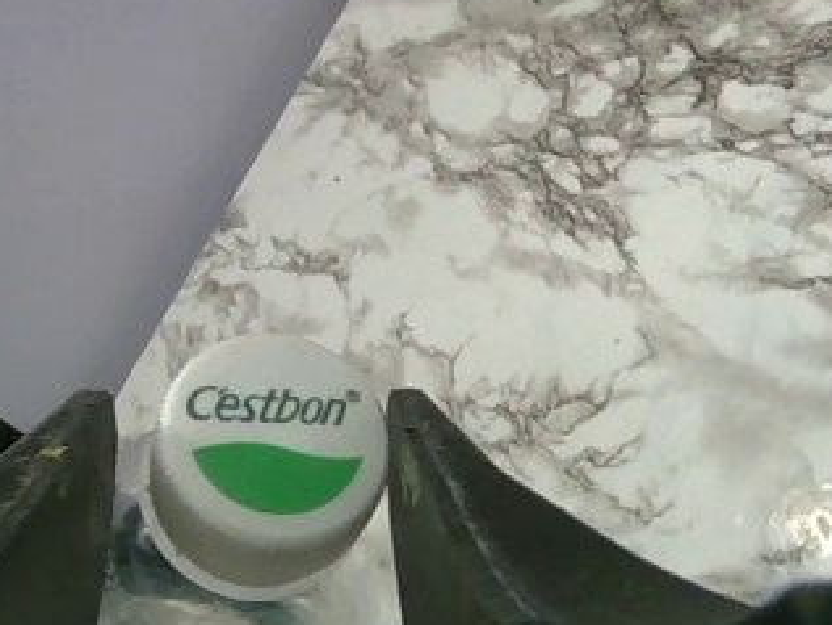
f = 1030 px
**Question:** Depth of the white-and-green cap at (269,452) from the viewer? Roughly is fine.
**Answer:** 14 centimeters

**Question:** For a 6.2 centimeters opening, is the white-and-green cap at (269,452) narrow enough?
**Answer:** yep

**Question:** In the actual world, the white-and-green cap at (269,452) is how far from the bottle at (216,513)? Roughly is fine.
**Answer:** 1 centimeter

